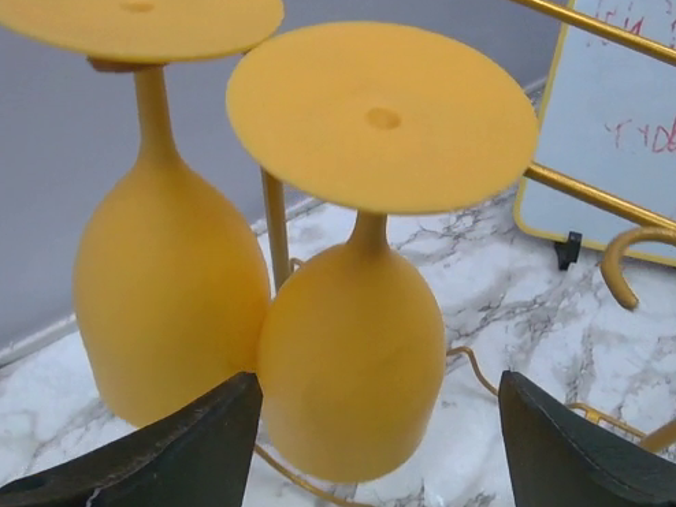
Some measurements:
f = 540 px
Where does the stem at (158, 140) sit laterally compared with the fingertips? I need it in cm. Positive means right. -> -7.1
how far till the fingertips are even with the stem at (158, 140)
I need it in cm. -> 7.0
